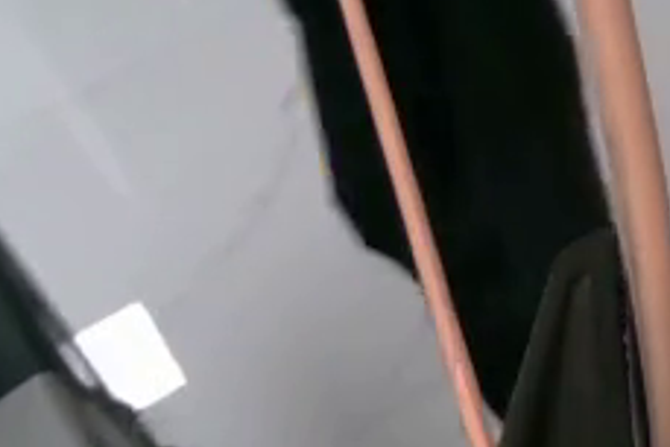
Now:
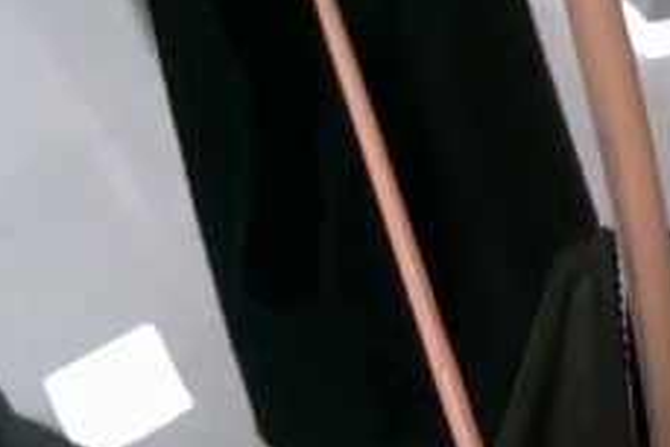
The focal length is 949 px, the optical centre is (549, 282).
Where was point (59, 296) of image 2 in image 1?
[46, 241]
